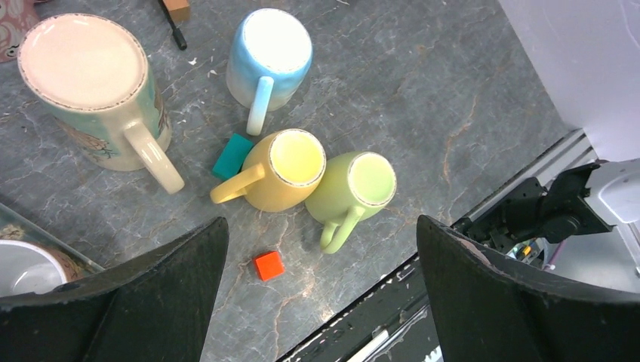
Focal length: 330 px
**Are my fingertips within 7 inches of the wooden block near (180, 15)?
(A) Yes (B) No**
(B) No

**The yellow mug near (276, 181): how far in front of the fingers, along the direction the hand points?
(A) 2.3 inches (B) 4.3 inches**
(B) 4.3 inches

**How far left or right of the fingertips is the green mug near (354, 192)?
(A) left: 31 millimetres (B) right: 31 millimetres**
(B) right: 31 millimetres

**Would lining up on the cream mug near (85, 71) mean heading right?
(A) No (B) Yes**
(A) No

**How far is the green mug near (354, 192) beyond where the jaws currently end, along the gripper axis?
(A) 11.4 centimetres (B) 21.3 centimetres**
(A) 11.4 centimetres

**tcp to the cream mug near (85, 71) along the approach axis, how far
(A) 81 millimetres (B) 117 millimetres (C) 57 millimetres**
(B) 117 millimetres

